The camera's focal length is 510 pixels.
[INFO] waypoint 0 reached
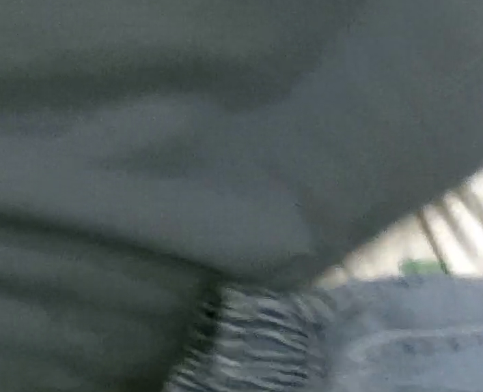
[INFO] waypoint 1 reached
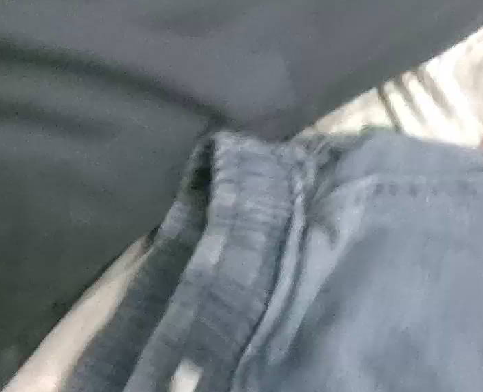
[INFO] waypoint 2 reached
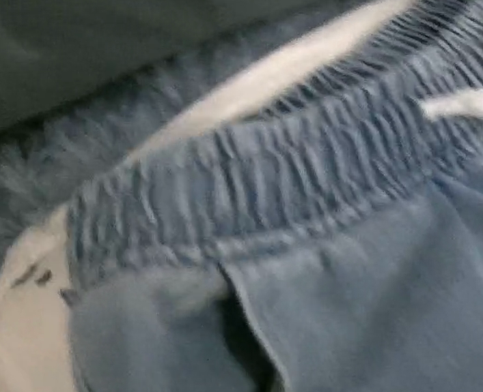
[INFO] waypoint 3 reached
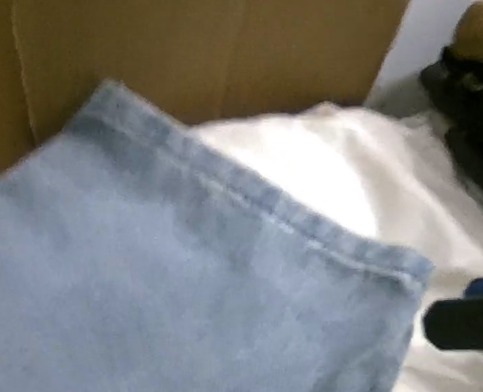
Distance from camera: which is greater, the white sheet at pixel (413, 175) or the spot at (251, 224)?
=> The white sheet at pixel (413, 175).
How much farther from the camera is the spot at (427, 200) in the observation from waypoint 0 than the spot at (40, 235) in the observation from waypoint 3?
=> 32 millimetres.
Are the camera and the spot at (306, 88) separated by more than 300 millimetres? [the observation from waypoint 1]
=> No.
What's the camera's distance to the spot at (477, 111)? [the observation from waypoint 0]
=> 231 millimetres.
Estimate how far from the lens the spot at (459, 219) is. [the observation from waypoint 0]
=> 277 millimetres.
